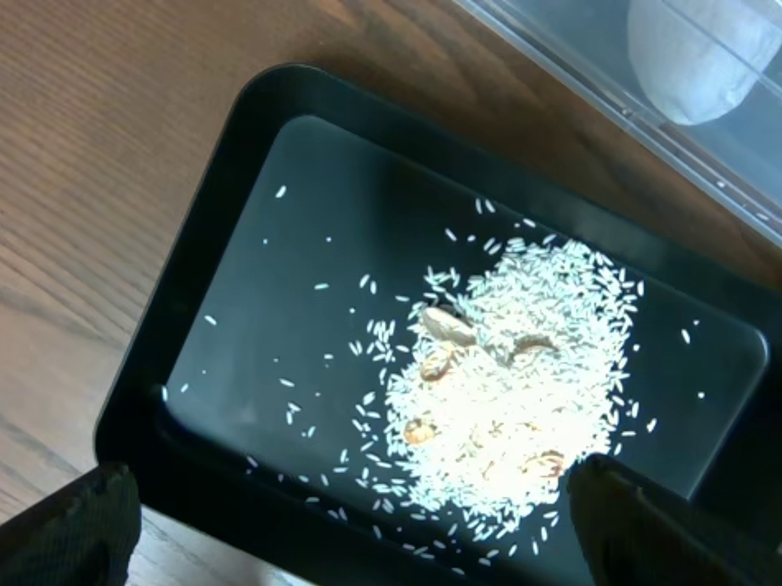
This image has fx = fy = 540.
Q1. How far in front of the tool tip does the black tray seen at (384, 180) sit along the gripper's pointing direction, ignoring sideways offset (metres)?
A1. 0.168 m

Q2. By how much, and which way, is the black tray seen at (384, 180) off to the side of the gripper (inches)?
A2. 0.6 in right

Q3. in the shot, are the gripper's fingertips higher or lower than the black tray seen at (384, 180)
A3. lower

